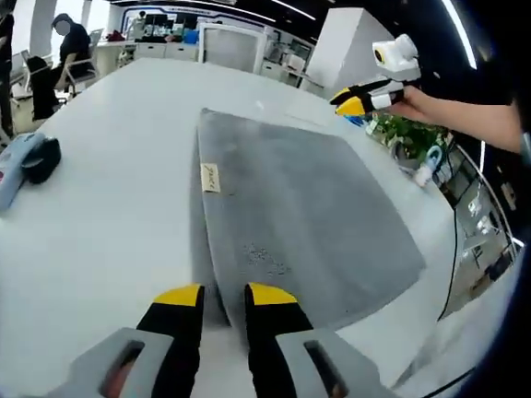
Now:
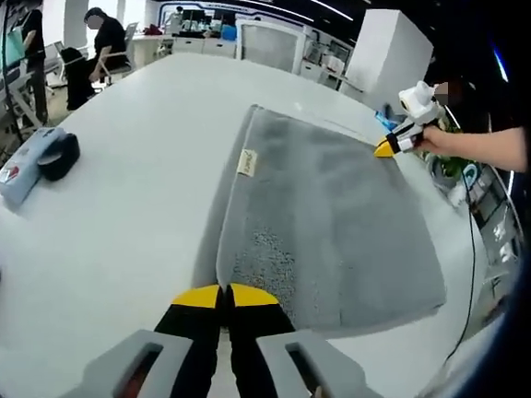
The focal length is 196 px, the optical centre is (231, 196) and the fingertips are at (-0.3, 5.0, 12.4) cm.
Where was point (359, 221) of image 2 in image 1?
[331, 210]
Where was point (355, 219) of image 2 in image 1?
[327, 209]
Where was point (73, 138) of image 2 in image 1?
[54, 142]
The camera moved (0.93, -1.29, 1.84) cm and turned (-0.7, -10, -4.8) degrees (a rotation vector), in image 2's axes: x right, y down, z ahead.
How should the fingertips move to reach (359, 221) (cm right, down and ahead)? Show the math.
In image 1: (331, 210)
Lens distortion: too large to triangulate
Depth ≈ 18.4 cm
Right of the camera ≈ 14.4 cm
Down from the camera ≈ 2.8 cm
Offset = (right, down, depth) − fingertips = (14.4, 2.8, 18.4) − (-0.3, 5.0, 12.4) = (14.7, -2.2, 6.0) cm
Between the fingers? no
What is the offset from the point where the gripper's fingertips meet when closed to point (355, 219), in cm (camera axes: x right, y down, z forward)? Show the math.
In image 1: (327, 209)
Lens distortion: too large to triangulate
Depth ≈ 18.5 cm
Right of the camera ≈ 13.7 cm
Down from the camera ≈ 2.6 cm
Offset = (right, down, depth) − fingertips = (13.7, 2.6, 18.5) − (-0.3, 5.0, 12.4) = (14.0, -2.4, 6.1) cm
Between the fingers? no
